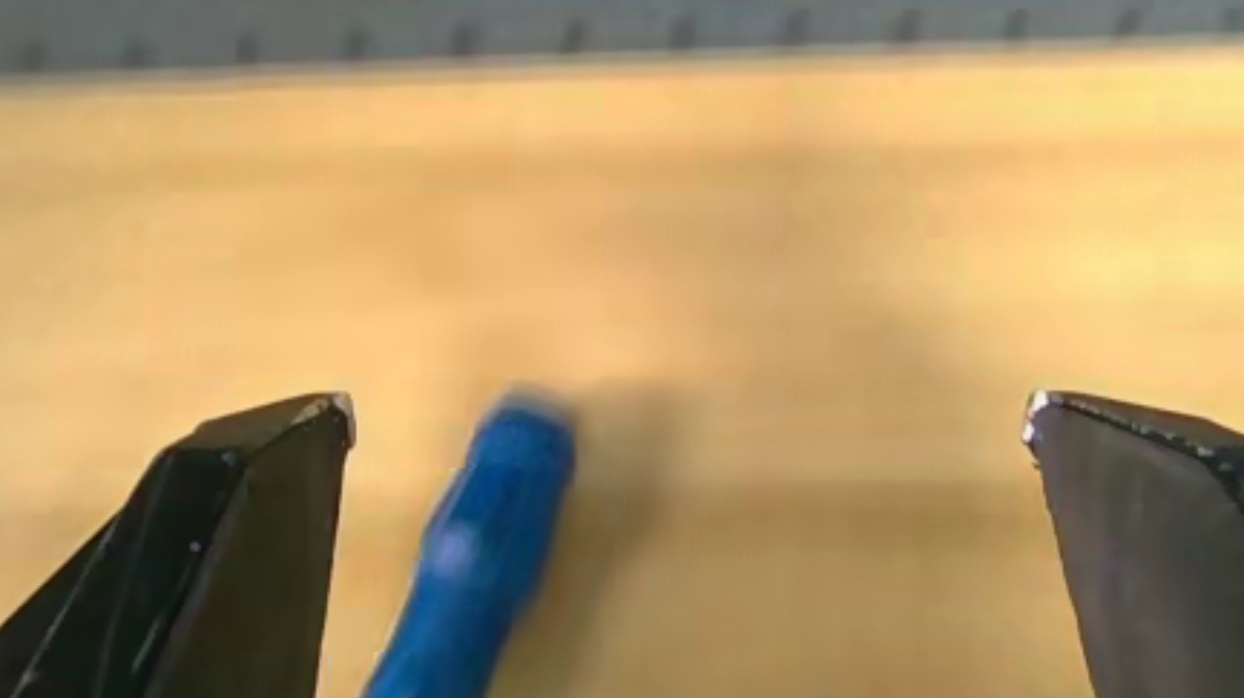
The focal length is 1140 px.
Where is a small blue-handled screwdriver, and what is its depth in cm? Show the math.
Location: (438, 650)
Edge pixels: (391, 641), (488, 682)
Apparent size = √((488 - 391)² + (682 - 641)²) = 105 px
True size ≈ 1.7 cm
Depth = focal length · true size / apparent size = 1140 · 1.7 / 105 = 18.5 cm
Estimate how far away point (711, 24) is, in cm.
25.0
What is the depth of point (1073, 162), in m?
0.247
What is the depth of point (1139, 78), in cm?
25.8
